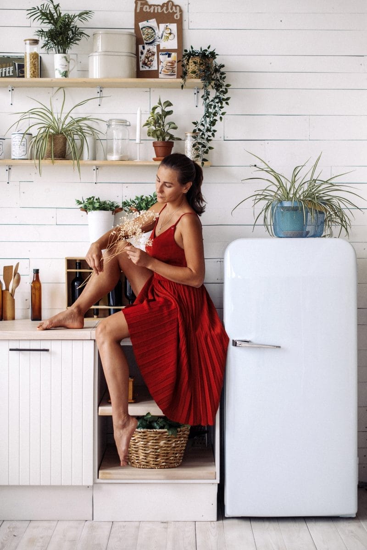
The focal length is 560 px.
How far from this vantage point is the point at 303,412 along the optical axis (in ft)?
7.71

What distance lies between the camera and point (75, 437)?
7.85ft

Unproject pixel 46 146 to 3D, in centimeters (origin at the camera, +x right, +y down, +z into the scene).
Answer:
(-67, -63, 273)

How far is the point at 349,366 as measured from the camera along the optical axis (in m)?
2.37

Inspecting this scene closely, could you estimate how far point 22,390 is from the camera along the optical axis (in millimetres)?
2395

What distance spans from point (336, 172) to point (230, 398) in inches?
52.2

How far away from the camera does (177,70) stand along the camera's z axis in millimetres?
2818

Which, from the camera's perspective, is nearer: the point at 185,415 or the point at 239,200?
the point at 185,415

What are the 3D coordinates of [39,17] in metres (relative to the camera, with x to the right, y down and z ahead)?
(-0.71, -1.28, 2.76)

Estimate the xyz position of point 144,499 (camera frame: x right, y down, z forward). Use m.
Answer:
(-0.17, 0.98, 2.43)

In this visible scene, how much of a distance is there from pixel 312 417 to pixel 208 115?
1530 millimetres

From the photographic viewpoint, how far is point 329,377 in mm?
2359

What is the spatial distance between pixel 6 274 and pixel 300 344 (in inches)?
58.5

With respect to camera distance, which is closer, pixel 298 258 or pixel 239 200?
pixel 298 258

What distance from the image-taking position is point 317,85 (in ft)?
9.45

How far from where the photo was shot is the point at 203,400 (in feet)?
7.70

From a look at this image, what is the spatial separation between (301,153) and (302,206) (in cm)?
55

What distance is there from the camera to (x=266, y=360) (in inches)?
92.5

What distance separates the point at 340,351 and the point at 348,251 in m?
0.42

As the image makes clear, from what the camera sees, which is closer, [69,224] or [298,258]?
[298,258]

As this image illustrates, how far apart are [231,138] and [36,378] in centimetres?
153
